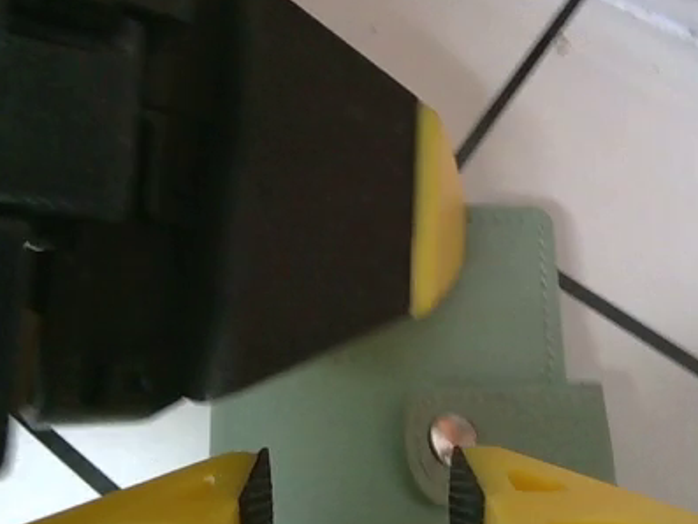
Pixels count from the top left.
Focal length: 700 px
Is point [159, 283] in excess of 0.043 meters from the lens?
Yes.
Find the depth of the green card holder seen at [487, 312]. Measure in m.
0.155 meters.
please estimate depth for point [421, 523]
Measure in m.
0.142 meters.
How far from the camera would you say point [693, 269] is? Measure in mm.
163 millimeters.
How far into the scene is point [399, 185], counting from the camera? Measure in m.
0.109 meters.
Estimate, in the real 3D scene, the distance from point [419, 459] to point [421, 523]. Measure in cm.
1.3 centimeters.
